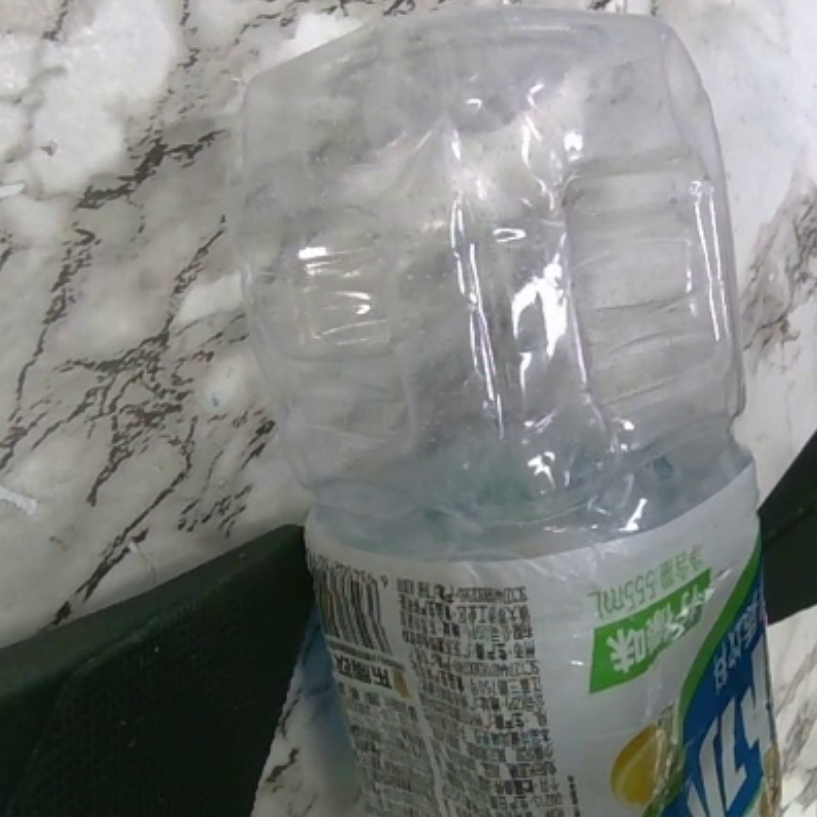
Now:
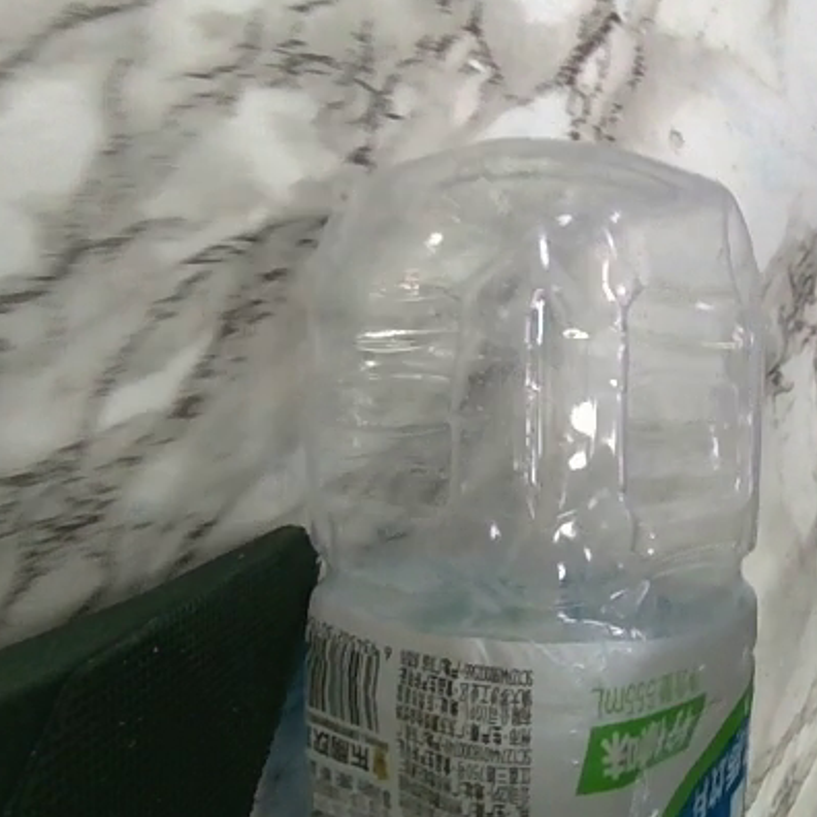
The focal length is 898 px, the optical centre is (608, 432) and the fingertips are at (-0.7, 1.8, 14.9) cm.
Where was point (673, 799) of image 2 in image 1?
[691, 672]
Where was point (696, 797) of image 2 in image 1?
[714, 663]
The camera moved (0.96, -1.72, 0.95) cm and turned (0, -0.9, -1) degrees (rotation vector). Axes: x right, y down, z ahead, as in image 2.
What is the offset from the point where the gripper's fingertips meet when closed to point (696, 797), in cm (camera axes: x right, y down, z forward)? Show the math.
Match in image 1: (714, 663)
Lens distortion: small
With the camera's turn undone = (714, 663) rotated by (0, 0.9, 1) degrees = (724, 665)
Disparity in y = 665 − 797 = -132 px
Pixels from centre = 665 − 432 = 233 px
Depth = (focal length × move down − pixels from centre × move ahead) ÷ disparity = (898 × (-1.72) − 233 × 0.95) ÷ (-132) = (-1544.56 − 221.35) ÷ (-132) = -1765.91 ÷ (-132) = 13.4 cm
Right of the camera = (x − centre x) × depth ÷ focal length = (696 − 608) × 13.4 ÷ 898 = 1.3 cm
Down from the camera = (y − centre y) × depth ÷ focal length = (797 − 432) × 13.4 ÷ 898 = 5.4 cm
Offset = (right, down, depth) − fingertips = (1.3, 5.4, 13.4) − (-0.7, 1.8, 14.9) = (2.0, 3.6, -1.5) cm
Would closing now pinch that exact spot? maybe
